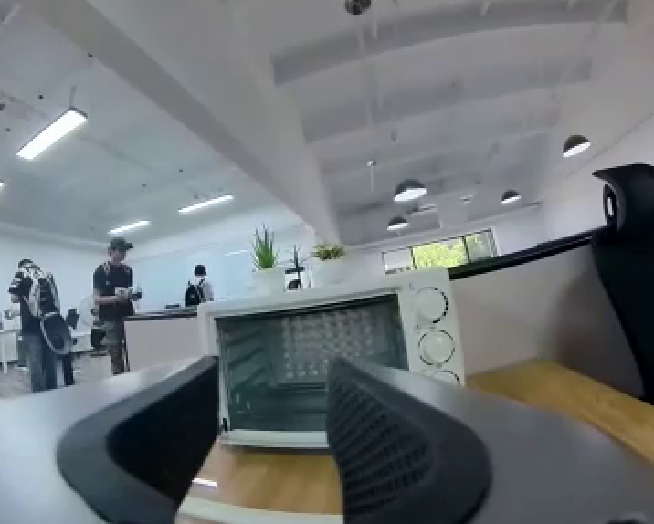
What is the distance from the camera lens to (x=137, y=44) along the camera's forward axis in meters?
0.781

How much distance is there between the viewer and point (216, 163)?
453.6 cm

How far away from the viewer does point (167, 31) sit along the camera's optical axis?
975mm

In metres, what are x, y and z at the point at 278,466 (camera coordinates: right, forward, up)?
(-0.062, 0.376, -0.314)

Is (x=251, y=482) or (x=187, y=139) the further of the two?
(x=187, y=139)

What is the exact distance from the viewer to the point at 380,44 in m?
2.650

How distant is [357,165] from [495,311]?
16.224 ft

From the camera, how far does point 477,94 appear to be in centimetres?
367.4

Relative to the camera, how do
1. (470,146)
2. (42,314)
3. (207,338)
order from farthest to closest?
(470,146) > (42,314) > (207,338)

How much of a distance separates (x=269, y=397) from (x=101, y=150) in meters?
4.681

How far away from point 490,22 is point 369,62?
1.602m

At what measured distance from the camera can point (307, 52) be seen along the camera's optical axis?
2.663 meters

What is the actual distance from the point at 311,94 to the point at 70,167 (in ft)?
13.669

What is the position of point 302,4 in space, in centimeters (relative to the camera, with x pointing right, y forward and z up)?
(-13.3, 200.4, 245.7)

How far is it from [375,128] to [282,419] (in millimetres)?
4515

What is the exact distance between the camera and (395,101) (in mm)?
3775

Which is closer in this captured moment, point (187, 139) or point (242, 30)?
point (242, 30)

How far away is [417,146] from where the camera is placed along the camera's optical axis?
4.843m

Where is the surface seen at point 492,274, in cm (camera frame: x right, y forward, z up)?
(39.4, 63.6, -3.7)

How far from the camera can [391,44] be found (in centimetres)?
264.3

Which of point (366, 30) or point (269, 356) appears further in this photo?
point (366, 30)

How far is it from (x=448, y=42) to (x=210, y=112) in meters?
3.179

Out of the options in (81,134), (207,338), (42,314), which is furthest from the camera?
(81,134)
